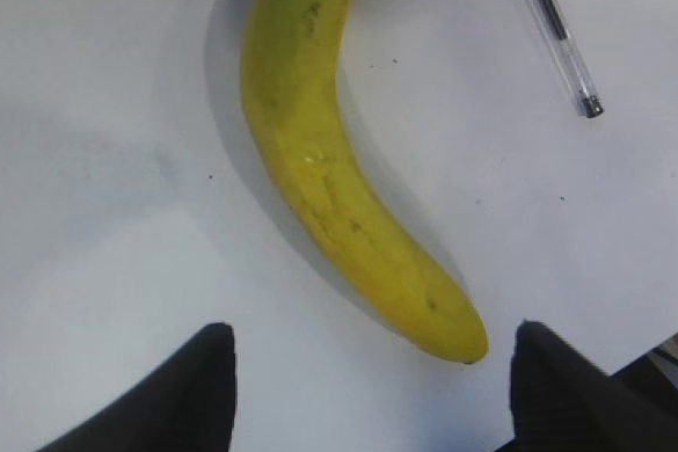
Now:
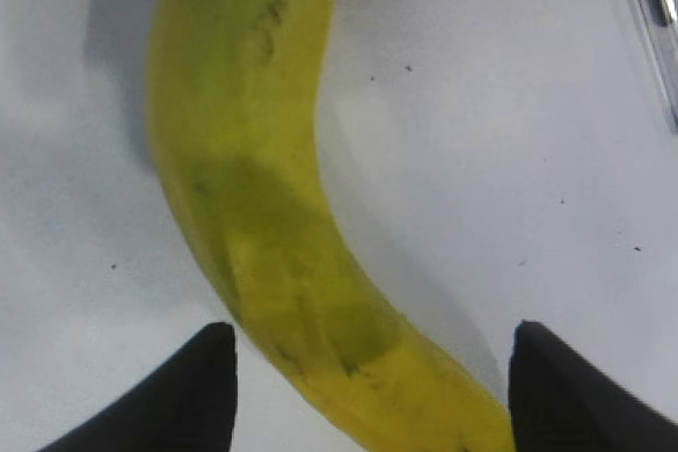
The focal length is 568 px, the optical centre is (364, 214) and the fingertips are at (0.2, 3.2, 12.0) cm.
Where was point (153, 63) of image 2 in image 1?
[250, 38]
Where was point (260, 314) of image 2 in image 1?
[300, 183]
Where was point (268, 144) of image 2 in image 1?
[309, 81]
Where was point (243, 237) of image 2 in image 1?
[294, 133]
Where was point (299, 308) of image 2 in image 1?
[324, 184]
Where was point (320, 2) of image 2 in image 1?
[338, 8]
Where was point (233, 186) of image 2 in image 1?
[290, 102]
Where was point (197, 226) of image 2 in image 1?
[267, 130]
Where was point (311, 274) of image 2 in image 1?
[332, 163]
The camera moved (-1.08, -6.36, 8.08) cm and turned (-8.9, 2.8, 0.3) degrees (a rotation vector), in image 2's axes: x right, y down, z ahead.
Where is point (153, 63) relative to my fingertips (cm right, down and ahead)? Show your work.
Same point in image 1: (250, 38)
Lens distortion: small
With the camera's turn undone = (250, 38) rotated by (8.9, -2.8, -0.3) degrees = (211, -66)
Disparity in y = -66 - 63 = -129 px
Pixels from centre = -66 - 214 = -280 px
Depth = (focal length * move down - pixels from centre * move ahead) / disparity = (568 * (-6.36) - (-280) * 8.08) / (-129) = (-3612.48 - (-2262.4)) / (-129) = -1350.08 / (-129) = 10.5 cm
Right of the camera = (x - centre x) * depth / focal length = (153 - 364) * 10.5 / 568 = -3.9 cm
Down from the camera = (y - centre y) * depth / focal length = (63 - 214) * 10.5 / 568 = -2.8 cm
Offset = (right, down, depth) - fingertips = (-3.9, -2.8, 10.5) - (0.2, 3.2, 12.0) = (-4.1, -6.0, -1.5) cm
Between the fingers? no
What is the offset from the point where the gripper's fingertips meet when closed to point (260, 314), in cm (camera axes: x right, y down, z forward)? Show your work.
Same point in image 1: (300, 183)
Lens distortion: small
With the camera's turn undone = (300, 183) rotated by (8.9, -2.8, -0.3) degrees = (270, 93)
Disparity in y = 93 - 314 = -221 px
Pixels from centre = 93 - 214 = -121 px
Depth = (focal length * move down - pixels from centre * move ahead) / disparity = (568 * (-6.36) - (-121) * 8.08) / (-221) = (-3612.48 - (-977.68)) / (-221) = -2634.8 / (-221) = 11.9 cm
Right of the camera = (x - centre x) * depth / focal length = (260 - 364) * 11.9 / 568 = -2.2 cm
Down from the camera = (y - centre y) * depth / focal length = (314 - 214) * 11.9 / 568 = 2.1 cm
Offset = (right, down, depth) - fingertips = (-2.2, 2.1, 11.9) - (0.2, 3.2, 12.0) = (-2.4, -1.1, -0.1) cm
Between the fingers? maybe
